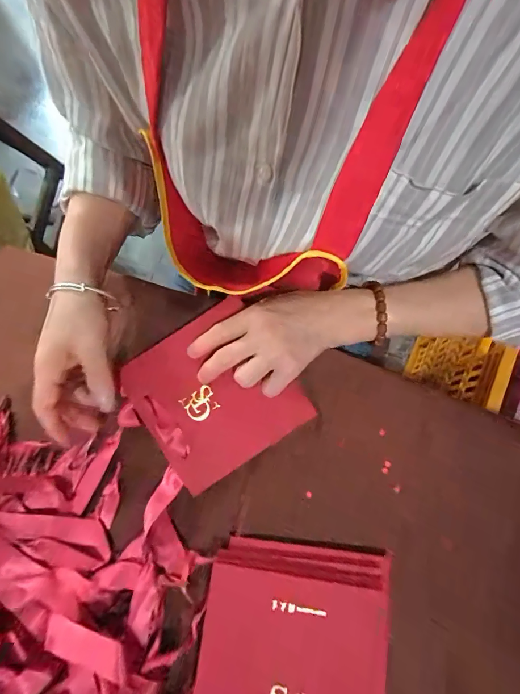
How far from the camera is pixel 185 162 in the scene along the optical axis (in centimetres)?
20.2

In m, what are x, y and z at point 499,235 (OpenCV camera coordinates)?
(0.180, -0.083, 0.247)

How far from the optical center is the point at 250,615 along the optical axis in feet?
0.853

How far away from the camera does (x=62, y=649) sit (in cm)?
25.3

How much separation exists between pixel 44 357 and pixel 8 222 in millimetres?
372

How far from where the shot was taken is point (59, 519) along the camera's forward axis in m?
0.301

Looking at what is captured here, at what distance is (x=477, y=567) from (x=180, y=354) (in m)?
0.393

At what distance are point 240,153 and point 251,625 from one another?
338 millimetres

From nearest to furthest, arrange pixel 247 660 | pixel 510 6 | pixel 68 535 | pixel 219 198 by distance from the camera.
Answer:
pixel 510 6 < pixel 219 198 < pixel 247 660 < pixel 68 535

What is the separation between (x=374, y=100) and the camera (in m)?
0.153

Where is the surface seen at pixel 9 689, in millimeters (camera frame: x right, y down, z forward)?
(-186, 254, 243)

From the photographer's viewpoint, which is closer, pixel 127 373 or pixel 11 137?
pixel 127 373

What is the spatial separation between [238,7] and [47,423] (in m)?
0.293

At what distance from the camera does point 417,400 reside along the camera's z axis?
1.052ft

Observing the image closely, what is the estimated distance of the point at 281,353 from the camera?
10.79 inches

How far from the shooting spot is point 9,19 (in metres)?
1.634

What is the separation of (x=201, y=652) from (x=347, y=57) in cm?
38.9

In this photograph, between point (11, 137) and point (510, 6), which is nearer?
point (510, 6)

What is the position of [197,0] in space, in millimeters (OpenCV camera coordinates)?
(-29, -160, 152)

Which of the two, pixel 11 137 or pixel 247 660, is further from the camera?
pixel 11 137

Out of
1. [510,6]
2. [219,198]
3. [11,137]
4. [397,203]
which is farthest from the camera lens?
[11,137]

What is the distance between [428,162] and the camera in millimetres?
169

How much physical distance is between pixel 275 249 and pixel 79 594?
12.92 inches
